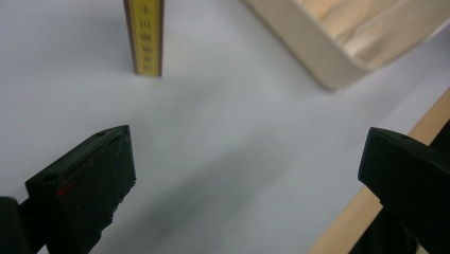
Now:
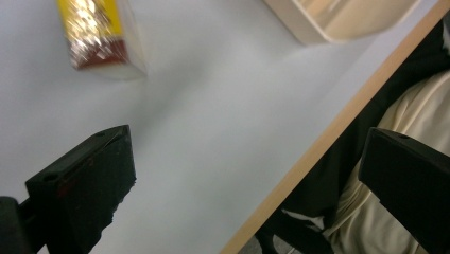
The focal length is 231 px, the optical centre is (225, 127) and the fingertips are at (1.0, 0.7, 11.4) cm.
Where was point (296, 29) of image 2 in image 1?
[319, 69]
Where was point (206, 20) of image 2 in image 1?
[232, 50]
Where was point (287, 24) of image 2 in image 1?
[309, 68]
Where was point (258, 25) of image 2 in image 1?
[280, 67]
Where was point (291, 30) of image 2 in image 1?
[313, 72]
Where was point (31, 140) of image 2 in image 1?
out of view
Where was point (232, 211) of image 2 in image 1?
out of view
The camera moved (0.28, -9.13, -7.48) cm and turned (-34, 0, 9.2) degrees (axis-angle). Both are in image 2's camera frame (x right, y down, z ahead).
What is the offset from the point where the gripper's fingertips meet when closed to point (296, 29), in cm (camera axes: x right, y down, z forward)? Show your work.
Match in image 1: (319, 69)
Lens distortion: small
Without the rotation = (319, 69) rotated by (34, 0, -9.2) degrees = (334, -156)
Shift in y = -156 - 29 = -185 px
Pixels from centre = -156 - 127 = -283 px
Depth = (focal length * move down - pixels from centre * move ahead) / shift = (231 * (-9.13) - (-283) * (-7.48)) / (-185) = (-2109.03 - 2116.84) / (-185) = -4225.87 / (-185) = 22.8 cm
Right of the camera = (x - centre x) * depth / focal length = (296 - 225) * 22.8 / 231 = 7.0 cm
Down from the camera = (y - centre y) * depth / focal length = (29 - 127) * 22.8 / 231 = -9.7 cm
Offset = (right, down, depth) - fingertips = (7.0, -9.7, 22.8) - (1.0, 0.7, 11.4) = (6.0, -10.4, 11.4) cm
Between the fingers? no
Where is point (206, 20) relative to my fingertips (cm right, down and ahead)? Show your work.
Match in image 1: (232, 50)
Lens distortion: small
Without the rotation = (232, 50) rotated by (34, 0, -9.2) degrees = (201, -173)
Shift in y = -173 - 20 = -193 px
Pixels from centre = -173 - 127 = -300 px
Depth = (focal length * move down - pixels from centre * move ahead) / shift = (231 * (-9.13) - (-300) * (-7.48)) / (-193) = (-2109.03 - 2244) / (-193) = -4353.03 / (-193) = 22.6 cm
Right of the camera = (x - centre x) * depth / focal length = (206 - 225) * 22.6 / 231 = -1.9 cm
Down from the camera = (y - centre y) * depth / focal length = (20 - 127) * 22.6 / 231 = -10.5 cm
Offset = (right, down, depth) - fingertips = (-1.9, -10.5, 22.6) - (1.0, 0.7, 11.4) = (-2.9, -11.2, 11.2) cm
Between the fingers? no
